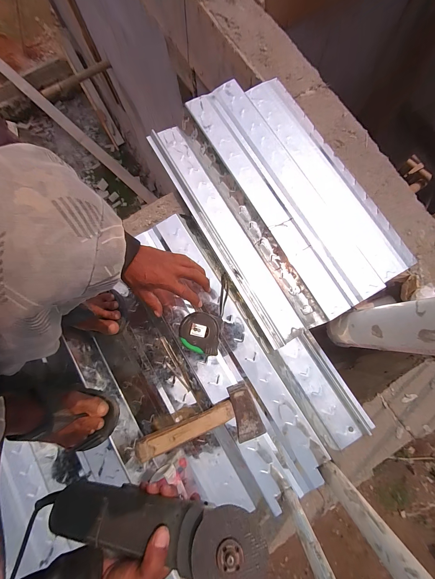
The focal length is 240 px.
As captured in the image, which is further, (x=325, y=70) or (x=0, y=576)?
(x=325, y=70)

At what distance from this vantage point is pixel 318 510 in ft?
1.509

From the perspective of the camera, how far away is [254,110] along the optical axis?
1.845 feet

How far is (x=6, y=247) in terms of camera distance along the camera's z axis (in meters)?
0.121

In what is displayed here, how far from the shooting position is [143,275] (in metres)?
0.385

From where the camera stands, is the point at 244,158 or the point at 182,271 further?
the point at 244,158

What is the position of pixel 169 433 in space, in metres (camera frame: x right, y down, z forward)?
(-0.086, 0.260, 0.428)

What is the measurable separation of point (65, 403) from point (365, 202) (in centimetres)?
75.9

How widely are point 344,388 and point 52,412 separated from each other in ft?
1.841

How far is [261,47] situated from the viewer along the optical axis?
656mm

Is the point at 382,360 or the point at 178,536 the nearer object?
the point at 178,536

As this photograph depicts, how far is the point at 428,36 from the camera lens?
4.013ft

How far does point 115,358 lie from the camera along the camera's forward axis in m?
0.527

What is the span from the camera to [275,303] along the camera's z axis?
1.735 feet

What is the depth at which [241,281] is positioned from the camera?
0.533m

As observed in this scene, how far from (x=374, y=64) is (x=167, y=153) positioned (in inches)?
65.62

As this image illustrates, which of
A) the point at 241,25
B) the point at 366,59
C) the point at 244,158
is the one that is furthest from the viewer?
the point at 366,59

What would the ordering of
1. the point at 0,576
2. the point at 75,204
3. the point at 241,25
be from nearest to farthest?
the point at 75,204 < the point at 0,576 < the point at 241,25

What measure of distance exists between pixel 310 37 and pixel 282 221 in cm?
150.3

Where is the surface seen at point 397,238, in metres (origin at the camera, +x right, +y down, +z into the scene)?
(0.418, -0.118, 0.551)

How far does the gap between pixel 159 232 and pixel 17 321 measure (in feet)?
1.319

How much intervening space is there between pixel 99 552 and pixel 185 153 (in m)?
0.741

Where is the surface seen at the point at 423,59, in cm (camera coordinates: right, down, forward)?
(115.0, -128.5, 132.8)
